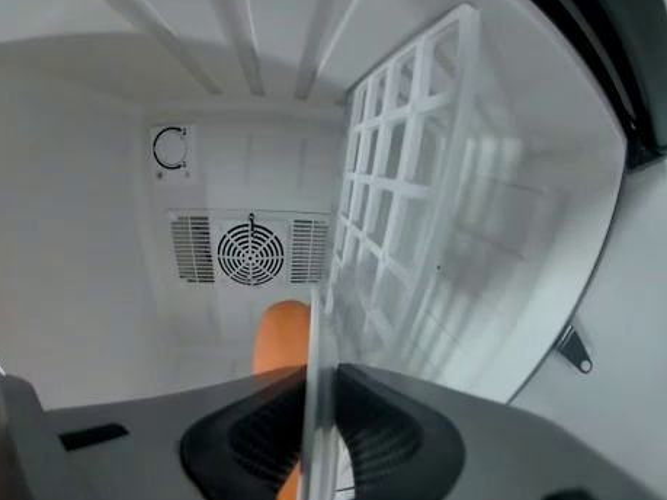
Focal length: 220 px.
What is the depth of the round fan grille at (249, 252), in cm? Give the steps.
Physical span: about 8.1 cm
Opposite edges: (232, 227), (268, 281)
Span in pixels = sqrt((268 - 232)^2 + (281 - 227)^2) = 65 px
Depth = focal length * physical span / span in pixels = 220 * 8.1 / 65 = 27.4 cm
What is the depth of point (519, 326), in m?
0.161
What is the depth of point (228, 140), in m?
0.201
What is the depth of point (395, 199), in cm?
9.4
